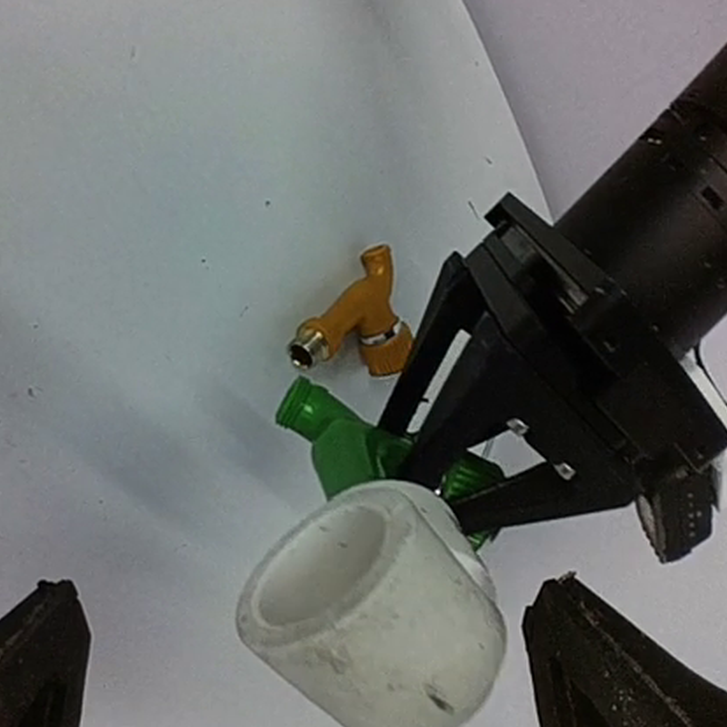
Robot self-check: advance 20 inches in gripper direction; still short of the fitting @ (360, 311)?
no
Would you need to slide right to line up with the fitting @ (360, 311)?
yes
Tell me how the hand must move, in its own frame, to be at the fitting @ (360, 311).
1.3 inches to the right, 3.2 inches down, 11.3 inches forward
